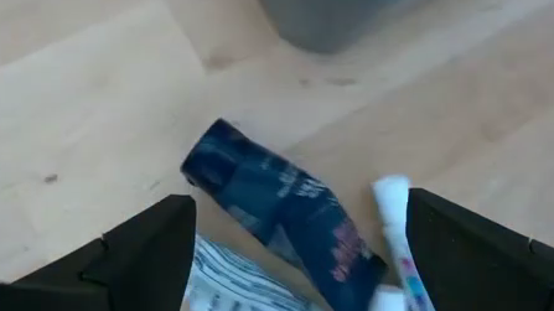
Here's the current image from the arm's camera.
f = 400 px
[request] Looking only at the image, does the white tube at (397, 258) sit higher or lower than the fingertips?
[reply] The white tube at (397, 258) is lower in the image.
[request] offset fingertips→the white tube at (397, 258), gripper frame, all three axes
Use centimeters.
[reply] About 5 cm right, 6 cm down and 5 cm forward.
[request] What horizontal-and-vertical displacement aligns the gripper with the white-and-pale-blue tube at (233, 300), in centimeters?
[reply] Move the gripper 2 cm left and 7 cm down.
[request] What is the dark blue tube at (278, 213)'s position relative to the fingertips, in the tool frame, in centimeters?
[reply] Estimate: 0 cm left, 3 cm down and 5 cm forward.
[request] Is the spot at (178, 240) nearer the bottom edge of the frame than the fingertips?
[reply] Yes.
